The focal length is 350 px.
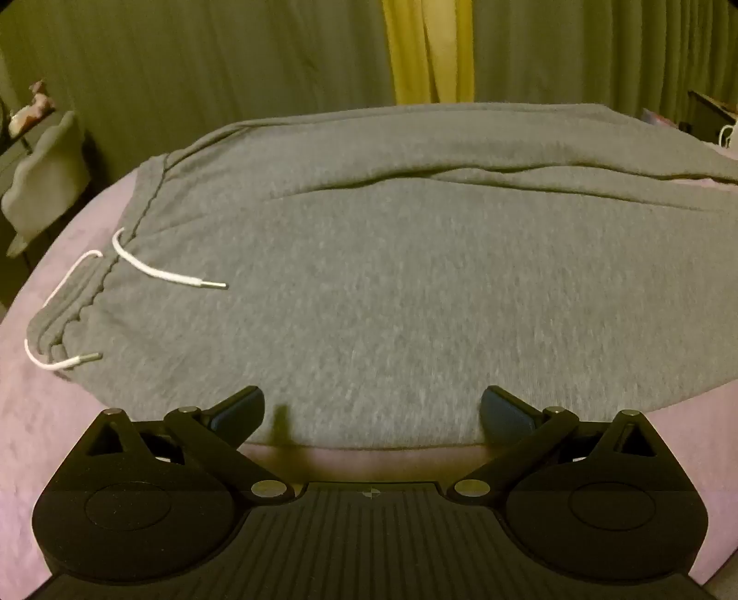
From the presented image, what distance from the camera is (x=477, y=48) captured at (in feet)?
2.593

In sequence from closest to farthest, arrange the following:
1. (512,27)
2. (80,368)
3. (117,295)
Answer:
1. (80,368)
2. (117,295)
3. (512,27)

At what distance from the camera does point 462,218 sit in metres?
0.249

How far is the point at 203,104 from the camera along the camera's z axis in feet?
2.973

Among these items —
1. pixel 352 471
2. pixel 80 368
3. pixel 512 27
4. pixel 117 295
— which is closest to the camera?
pixel 352 471

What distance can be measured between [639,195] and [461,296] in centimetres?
24.6

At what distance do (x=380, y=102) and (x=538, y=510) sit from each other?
1.123 m

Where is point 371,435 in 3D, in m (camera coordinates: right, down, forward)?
(0.000, 0.062, 0.161)

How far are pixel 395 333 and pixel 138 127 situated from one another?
4.343 feet

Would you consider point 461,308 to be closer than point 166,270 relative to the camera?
Yes

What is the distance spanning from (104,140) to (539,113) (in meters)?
1.458

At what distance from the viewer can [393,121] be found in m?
0.390

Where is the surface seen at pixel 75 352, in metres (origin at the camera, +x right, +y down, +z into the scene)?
(-0.225, 0.033, 0.191)

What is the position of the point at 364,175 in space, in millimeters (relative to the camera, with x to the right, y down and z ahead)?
(-5, -112, 276)

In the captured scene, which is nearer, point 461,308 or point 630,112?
point 461,308

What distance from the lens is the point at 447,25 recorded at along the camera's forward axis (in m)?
0.729

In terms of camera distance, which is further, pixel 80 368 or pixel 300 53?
pixel 300 53

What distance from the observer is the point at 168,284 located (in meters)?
0.241

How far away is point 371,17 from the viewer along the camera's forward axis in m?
0.732

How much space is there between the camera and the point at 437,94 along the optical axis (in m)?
0.901

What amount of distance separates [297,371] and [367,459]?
0.062 metres

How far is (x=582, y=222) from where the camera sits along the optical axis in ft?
0.785

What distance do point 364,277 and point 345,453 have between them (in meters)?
0.112
